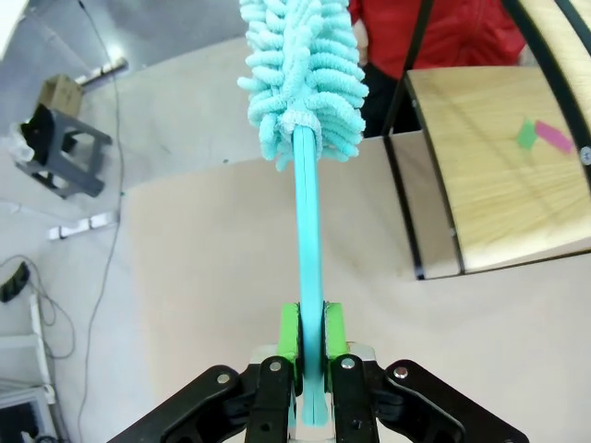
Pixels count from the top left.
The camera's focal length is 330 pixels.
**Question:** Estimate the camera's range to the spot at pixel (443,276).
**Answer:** about 41.3 cm

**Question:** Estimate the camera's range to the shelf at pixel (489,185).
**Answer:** about 26.9 cm

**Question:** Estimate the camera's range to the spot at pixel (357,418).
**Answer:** about 7.9 cm

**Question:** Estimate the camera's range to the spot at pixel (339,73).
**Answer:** about 14.5 cm

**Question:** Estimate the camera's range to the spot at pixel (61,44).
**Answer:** about 140.1 cm

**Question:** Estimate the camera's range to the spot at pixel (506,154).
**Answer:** about 27.2 cm

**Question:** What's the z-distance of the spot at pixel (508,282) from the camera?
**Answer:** about 40.1 cm

